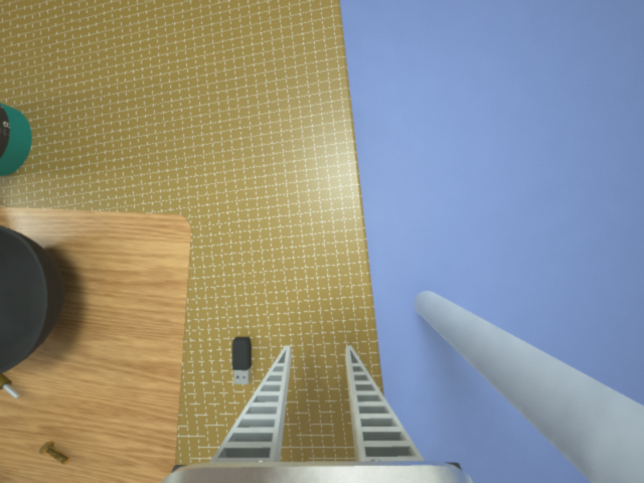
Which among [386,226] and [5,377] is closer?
[5,377]

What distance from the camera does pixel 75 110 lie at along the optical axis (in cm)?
22.4

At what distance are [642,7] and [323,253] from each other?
1.396 m

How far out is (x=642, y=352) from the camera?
28.86 inches

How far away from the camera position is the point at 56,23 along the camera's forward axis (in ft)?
0.754

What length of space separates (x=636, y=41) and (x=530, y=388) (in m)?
1.206

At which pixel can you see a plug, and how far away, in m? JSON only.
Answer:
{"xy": [242, 359], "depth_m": 0.187}

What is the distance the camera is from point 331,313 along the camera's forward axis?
0.189 metres

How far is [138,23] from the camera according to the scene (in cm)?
21.8

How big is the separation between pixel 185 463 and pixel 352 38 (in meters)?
1.176

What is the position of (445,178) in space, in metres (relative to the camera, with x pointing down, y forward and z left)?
(-0.218, 0.821, -0.426)

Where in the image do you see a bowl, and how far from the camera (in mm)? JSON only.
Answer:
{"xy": [26, 297], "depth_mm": 220}

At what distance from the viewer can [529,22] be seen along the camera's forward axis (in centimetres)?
80.1

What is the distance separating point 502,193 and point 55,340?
1060 mm

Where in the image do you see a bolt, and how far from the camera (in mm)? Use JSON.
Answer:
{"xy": [54, 452], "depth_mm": 210}

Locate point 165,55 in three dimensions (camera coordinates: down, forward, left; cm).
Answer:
(-16.7, 21.4, 14.1)

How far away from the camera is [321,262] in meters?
0.191

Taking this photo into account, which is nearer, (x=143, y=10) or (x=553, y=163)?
(x=143, y=10)

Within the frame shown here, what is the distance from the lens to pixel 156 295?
8.18 inches

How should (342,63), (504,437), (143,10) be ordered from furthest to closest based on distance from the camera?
1. (504,437)
2. (143,10)
3. (342,63)
